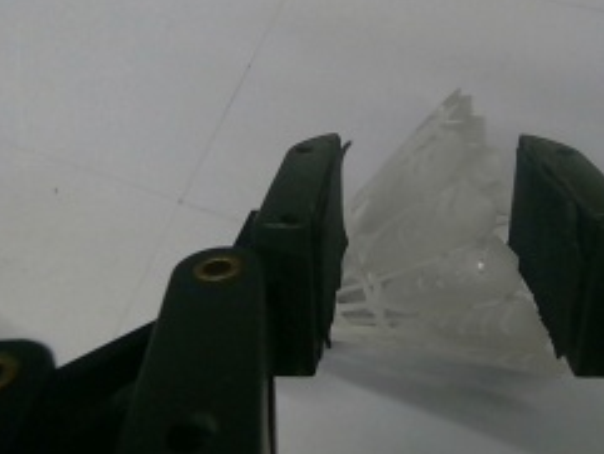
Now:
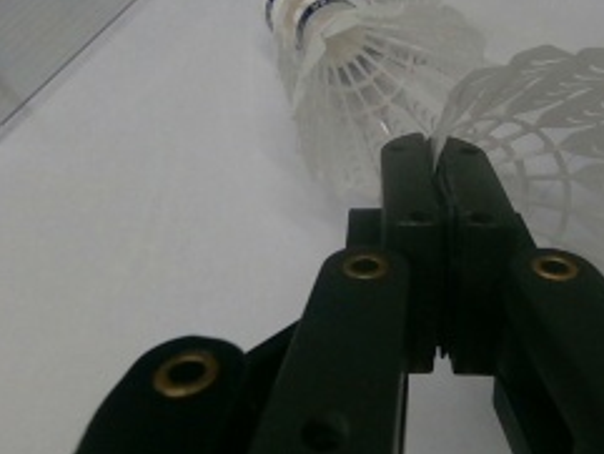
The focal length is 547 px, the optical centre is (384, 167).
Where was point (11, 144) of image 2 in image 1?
out of view
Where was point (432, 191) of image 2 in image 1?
on the gripper
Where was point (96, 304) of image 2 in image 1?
out of view
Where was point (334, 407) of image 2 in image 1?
on the gripper
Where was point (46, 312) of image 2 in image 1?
out of view
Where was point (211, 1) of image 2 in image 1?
out of view
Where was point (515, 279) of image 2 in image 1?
on the gripper
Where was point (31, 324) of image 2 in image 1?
out of view
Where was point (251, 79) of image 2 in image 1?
out of view
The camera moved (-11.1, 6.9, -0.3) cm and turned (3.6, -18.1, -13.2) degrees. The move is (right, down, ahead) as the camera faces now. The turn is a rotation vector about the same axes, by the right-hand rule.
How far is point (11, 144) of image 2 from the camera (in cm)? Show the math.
Match in image 1: out of view, so can't triangulate
Estimated depth ≈ 26.4 cm
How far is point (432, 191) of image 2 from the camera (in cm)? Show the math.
Match in image 1: it moves with the camera, so can't triangulate
Estimated depth ≈ 9.1 cm
